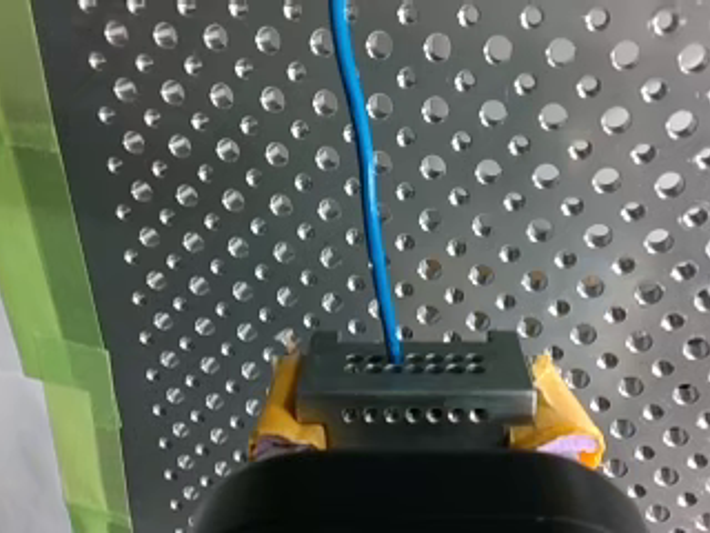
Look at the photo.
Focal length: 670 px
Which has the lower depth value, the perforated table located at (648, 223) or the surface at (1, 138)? perforated table located at (648, 223)
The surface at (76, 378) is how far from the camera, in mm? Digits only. 339
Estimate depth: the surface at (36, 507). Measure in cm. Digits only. 39.4
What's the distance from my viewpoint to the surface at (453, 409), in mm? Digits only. 111
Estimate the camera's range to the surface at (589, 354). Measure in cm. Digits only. 25.1
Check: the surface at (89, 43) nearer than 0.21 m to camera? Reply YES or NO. NO
